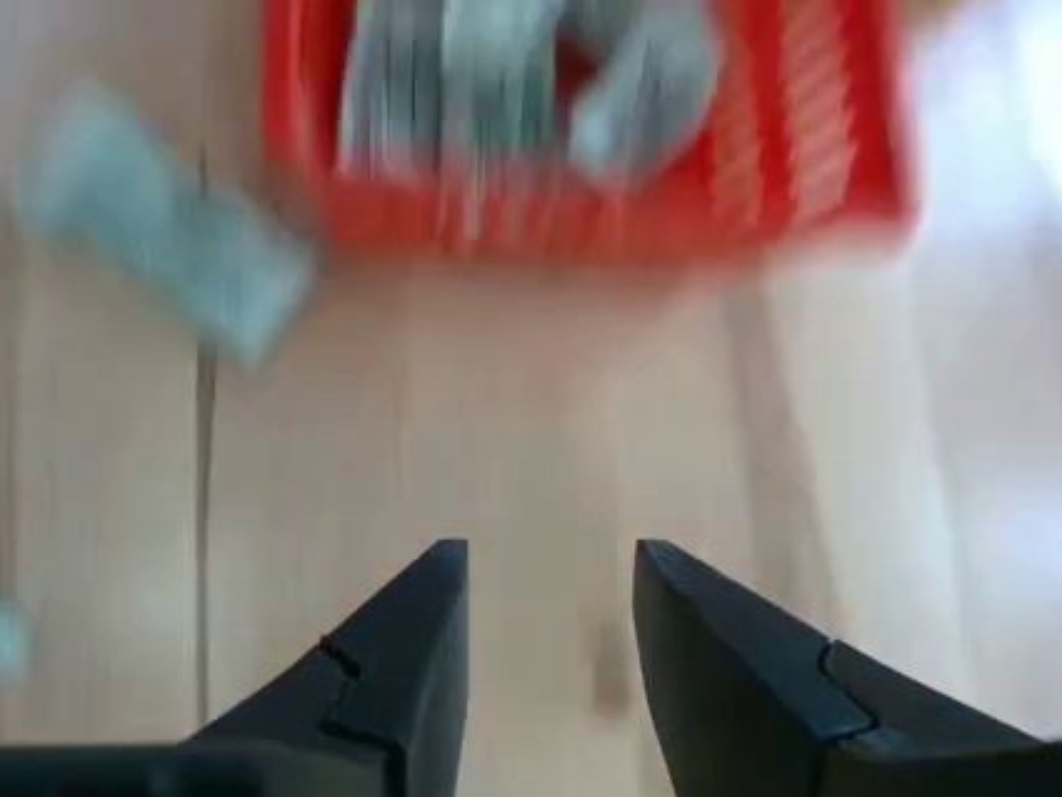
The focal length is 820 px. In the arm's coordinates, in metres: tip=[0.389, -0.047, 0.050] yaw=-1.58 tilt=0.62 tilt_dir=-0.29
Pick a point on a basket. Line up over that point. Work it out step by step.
Basket: pixel (573, 226)
Going straight down, the gripper lands at: (483, 603)
Error right in the image ≈ 0.007 m
Error up in the image ≈ 0.062 m
Image right, in the arm's axes = (cos(yaw), sin(yaw)) = (cos(-1.58), sin(-1.58)) = (-0.009, -1.000)
Image up, in the arm's axes = (-sin(yaw), cos(yaw)) = (1.000, -0.009)
Move = error right × image right + error up × image up = 0.007 × (-0.009, -1.000) + 0.062 × (1.000, -0.009) = (0.062, -0.008) m
Goal = tip + move = (0.389, -0.047) + (0.062, -0.008) = (0.451, -0.055) m
Distance to move = √(0.062² + (-0.008)²) = 0.063 m
Lined up already (within 0.02 m)? 0.063 ≥ 0.02, so no
